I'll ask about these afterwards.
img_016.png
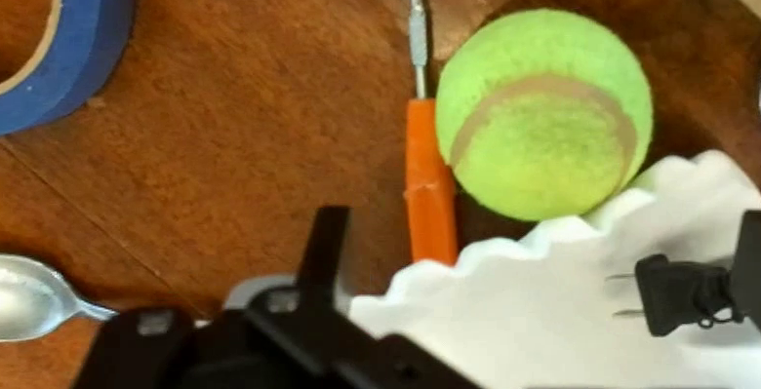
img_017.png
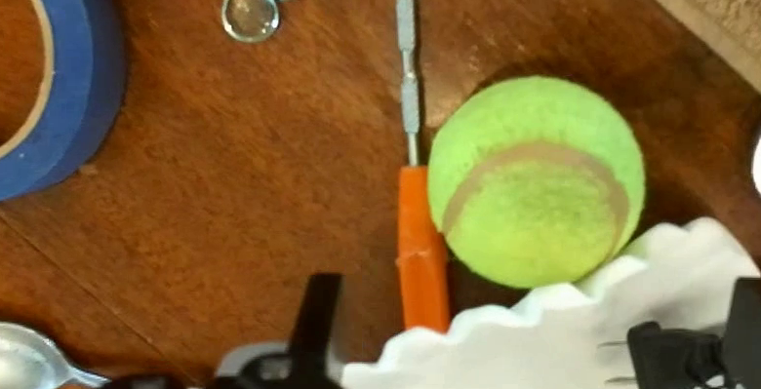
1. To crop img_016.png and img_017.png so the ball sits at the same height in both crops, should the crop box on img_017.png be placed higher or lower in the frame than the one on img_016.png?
lower
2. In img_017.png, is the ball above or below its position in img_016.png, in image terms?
below
